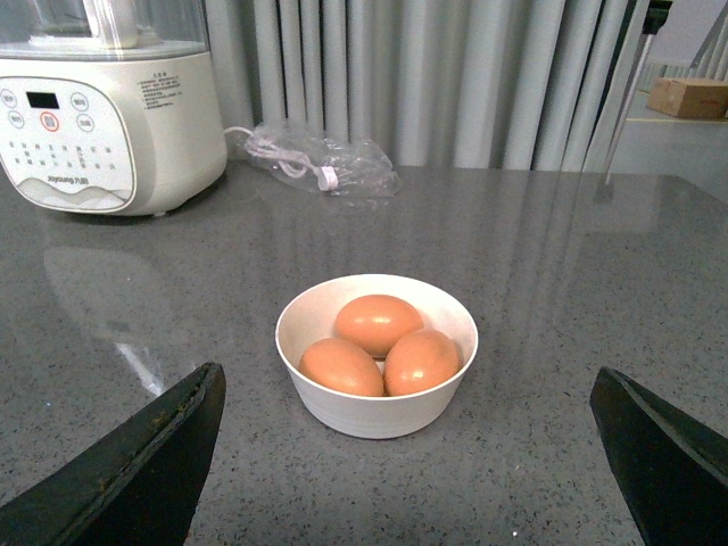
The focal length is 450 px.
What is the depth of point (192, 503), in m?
0.087
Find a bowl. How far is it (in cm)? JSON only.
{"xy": [378, 418], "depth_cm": 23.6}
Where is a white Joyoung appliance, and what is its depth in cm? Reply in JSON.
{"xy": [112, 124], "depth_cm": 42.8}
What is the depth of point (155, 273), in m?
0.415
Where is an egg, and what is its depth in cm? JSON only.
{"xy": [423, 358], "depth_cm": 24.8}
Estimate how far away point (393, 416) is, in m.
0.236
